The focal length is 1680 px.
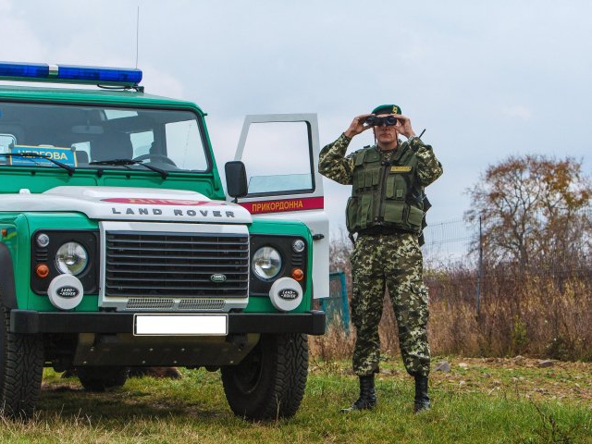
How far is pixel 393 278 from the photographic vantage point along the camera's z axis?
37.2 feet

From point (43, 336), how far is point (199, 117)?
3.00m

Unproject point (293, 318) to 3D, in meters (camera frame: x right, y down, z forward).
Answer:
(-0.01, 0.58, 10.17)

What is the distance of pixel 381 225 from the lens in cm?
1136

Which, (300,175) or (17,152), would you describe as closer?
(17,152)

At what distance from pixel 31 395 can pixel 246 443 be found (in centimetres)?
131

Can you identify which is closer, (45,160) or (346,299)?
(45,160)

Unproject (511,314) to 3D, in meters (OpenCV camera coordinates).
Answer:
(2.66, 1.14, 20.86)

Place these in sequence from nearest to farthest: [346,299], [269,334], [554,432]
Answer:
[554,432]
[269,334]
[346,299]

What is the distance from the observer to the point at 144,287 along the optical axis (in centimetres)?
968

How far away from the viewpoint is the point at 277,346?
10.7m

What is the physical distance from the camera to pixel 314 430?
10.3m

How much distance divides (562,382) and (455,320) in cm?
514

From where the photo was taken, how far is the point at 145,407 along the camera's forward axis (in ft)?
41.1

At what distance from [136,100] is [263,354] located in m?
2.33

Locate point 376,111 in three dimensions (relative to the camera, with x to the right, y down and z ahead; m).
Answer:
(0.56, -0.77, 11.80)

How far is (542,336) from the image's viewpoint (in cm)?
2019

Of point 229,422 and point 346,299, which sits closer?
point 229,422

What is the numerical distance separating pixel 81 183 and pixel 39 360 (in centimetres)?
196

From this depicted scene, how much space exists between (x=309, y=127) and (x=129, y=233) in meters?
4.83

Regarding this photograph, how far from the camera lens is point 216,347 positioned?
33.7ft

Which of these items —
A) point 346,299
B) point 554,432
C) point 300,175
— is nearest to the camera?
point 554,432

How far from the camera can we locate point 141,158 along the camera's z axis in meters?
11.9
